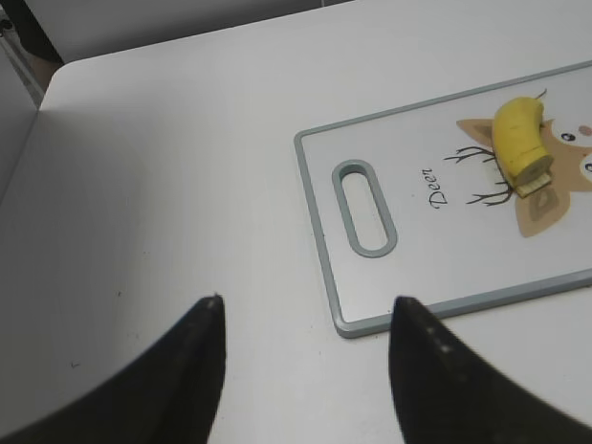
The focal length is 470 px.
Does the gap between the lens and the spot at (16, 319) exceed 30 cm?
yes
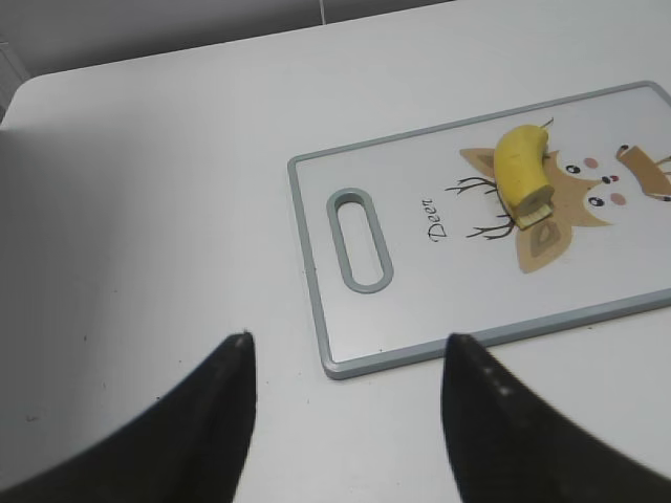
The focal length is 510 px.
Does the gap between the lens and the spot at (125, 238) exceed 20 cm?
yes
